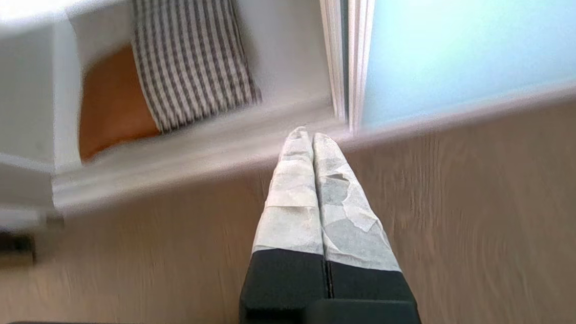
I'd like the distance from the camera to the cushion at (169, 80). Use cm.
I'd estimate 67.4 cm.
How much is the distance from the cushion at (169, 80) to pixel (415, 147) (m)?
My estimate is 0.562 m.
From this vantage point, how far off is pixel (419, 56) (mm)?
The camera is 444 mm from pixel (419, 56).
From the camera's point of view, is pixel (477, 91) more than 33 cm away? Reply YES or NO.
YES.
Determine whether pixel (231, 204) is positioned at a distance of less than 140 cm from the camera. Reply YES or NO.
YES.
